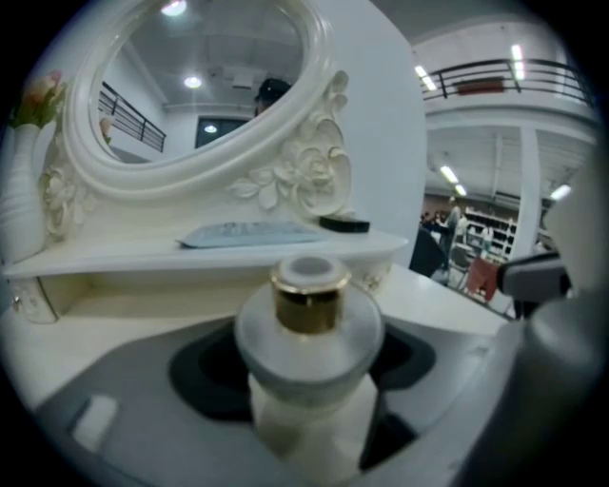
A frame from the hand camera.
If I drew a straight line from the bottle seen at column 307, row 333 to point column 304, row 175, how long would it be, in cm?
21.3
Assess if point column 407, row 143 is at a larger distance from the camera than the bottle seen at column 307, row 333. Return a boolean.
True
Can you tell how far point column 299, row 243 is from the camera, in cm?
14.0
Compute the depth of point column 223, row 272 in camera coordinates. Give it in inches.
4.3
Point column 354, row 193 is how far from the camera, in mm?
346
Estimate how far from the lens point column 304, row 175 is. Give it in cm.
21.3
